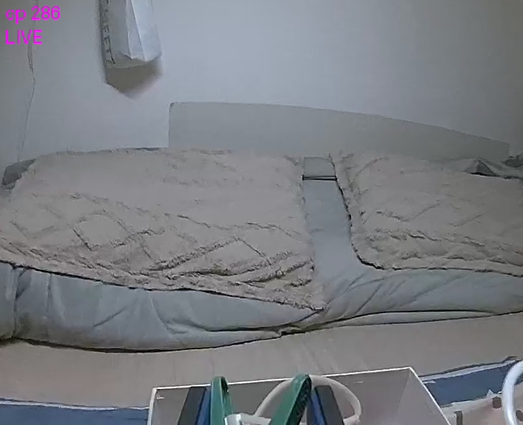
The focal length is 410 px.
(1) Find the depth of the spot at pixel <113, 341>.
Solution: Roughly 66 cm.
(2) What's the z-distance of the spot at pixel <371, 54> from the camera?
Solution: About 112 cm from the camera.
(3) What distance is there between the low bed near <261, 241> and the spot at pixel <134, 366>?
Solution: Roughly 34 cm in a straight line.
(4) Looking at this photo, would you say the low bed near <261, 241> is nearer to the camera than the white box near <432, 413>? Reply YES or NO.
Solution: NO
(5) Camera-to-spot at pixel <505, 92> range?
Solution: Around 124 cm.
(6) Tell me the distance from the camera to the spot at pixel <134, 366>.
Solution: Close to 63 cm.
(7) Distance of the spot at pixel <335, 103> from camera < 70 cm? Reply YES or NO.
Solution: NO
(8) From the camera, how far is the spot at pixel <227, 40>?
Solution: Around 104 cm.
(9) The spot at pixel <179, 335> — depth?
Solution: Approximately 69 cm.
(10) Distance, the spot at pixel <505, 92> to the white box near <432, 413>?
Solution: They're about 130 cm apart.
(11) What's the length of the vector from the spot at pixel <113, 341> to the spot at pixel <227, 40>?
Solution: Close to 82 cm.
